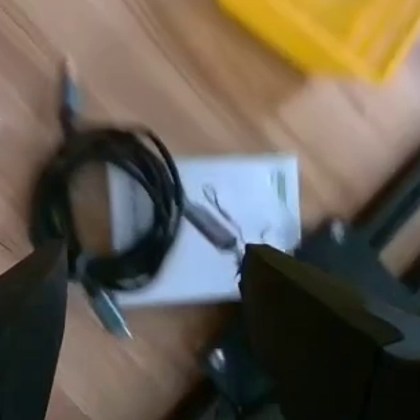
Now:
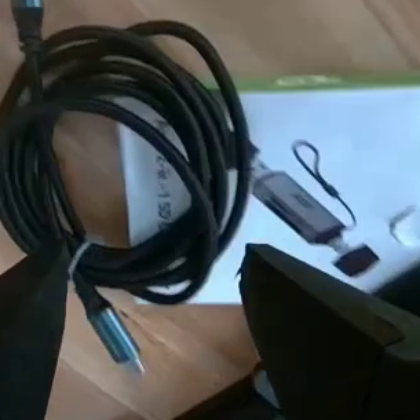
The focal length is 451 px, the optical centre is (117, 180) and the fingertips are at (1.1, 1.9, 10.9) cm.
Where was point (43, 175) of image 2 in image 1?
[62, 211]
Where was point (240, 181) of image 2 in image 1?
[178, 210]
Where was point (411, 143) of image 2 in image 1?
[260, 189]
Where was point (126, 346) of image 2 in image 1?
[115, 316]
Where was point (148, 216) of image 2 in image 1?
[126, 234]
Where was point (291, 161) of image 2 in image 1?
[202, 197]
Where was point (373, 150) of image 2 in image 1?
[243, 192]
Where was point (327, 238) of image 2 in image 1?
[230, 245]
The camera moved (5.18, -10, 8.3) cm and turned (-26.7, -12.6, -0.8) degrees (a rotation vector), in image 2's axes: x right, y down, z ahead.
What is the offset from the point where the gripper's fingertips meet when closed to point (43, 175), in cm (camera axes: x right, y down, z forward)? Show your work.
In image 1: (62, 211)
Lens distortion: small
Without the rotation = (62, 211) rotated by (26.7, 12.6, 0.8) degrees = (164, -10)
Parallax in y = -10 - 175 = -185 px
Pixels from centre = -10 - 180 = -190 px
Depth = (focal length * move down - pixels from centre * move ahead) / parallax = (451 * (-10) - (-190) * 8.3) / (-185) = (-4510 - (-1577)) / (-185) = -2933 / (-185) = 15.9 cm
Right of the camera = (x - centre x) * depth / focal length = (43 - 117) * 15.9 / 451 = -2.6 cm
Down from the camera = (y - centre y) * depth / focal length = (175 - 180) * 15.9 / 451 = -0.2 cm
Offset = (right, down, depth) - fingertips = (-2.6, -0.2, 15.9) - (1.1, 1.9, 10.9) = (-3.7, -2.1, 5.0) cm
Between the fingers? no
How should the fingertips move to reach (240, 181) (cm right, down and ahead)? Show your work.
In image 1: (178, 210)
Lens distortion: small
Without the rotation = (178, 210) rotated by (26.7, 12.6, 0.8) degrees = (297, -15)
Parallax in y = -15 - 181 = -196 px
Pixels from centre = -15 - 180 = -195 px
Depth = (focal length * move down - pixels from centre * move ahead) / parallax = (451 * (-10) - (-195) * 8.3) / (-196) = (-4510 - (-1618.5)) / (-196) = -2891.5 / (-196) = 14.8 cm
Right of the camera = (x - centre x) * depth / focal length = (240 - 117) * 14.8 / 451 = 4.0 cm
Down from the camera = (y - centre y) * depth / focal length = (181 - 180) * 14.8 / 451 = 0.0 cm
Offset = (right, down, depth) - fingertips = (4.0, 0.0, 14.8) - (1.1, 1.9, 10.9) = (2.9, -1.9, 3.9) cm
Between the fingers? no
